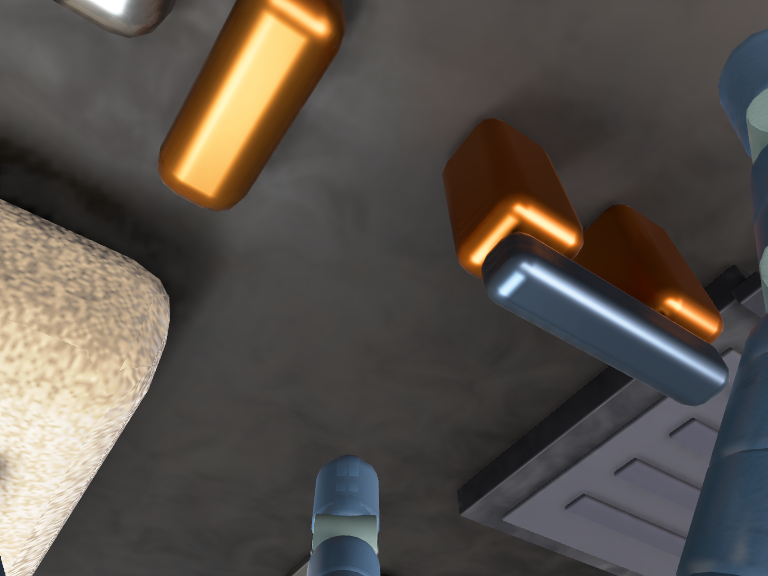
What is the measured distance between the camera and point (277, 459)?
542 mm

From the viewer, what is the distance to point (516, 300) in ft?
0.880

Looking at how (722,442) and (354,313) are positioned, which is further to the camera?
(354,313)

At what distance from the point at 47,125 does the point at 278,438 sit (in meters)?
0.293

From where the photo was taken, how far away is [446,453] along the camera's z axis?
54.0 centimetres

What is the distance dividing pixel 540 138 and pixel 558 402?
23.0cm

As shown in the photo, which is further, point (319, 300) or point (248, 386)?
point (248, 386)

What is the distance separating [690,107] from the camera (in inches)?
13.88

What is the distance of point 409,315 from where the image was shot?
1.456 ft

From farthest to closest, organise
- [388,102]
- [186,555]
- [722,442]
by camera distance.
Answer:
[186,555] > [388,102] > [722,442]

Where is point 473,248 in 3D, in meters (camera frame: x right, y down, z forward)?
(0.041, -0.018, 0.292)

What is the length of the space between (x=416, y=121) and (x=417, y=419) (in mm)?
254

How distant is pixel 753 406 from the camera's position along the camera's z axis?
62mm

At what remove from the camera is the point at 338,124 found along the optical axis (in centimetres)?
35.6

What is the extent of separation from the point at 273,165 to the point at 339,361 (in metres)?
0.164

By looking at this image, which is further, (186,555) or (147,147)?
(186,555)

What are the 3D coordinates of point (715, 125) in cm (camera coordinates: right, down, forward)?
(18.8, -9.2, 35.9)

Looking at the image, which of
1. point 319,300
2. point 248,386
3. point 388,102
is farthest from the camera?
point 248,386

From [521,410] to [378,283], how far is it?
17.2 centimetres

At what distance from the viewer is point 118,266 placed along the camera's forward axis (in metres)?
0.370

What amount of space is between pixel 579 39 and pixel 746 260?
0.198 meters

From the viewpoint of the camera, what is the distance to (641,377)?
300mm

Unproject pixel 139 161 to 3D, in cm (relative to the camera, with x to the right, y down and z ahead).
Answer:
(-14.2, -7.3, 36.8)
